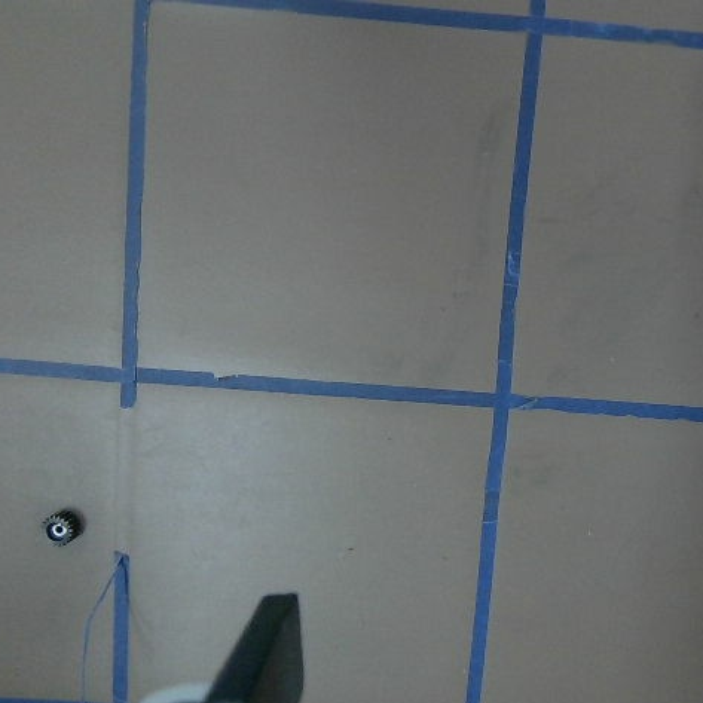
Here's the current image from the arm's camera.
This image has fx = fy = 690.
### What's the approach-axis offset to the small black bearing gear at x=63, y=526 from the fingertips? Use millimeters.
The small black bearing gear at x=63, y=526 is 287 mm ahead.

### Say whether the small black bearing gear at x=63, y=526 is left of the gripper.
yes

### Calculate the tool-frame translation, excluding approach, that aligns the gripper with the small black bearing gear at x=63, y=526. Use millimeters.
To center the small black bearing gear at x=63, y=526 on the tool axis, the gripper moves 272 mm left and 87 mm down.

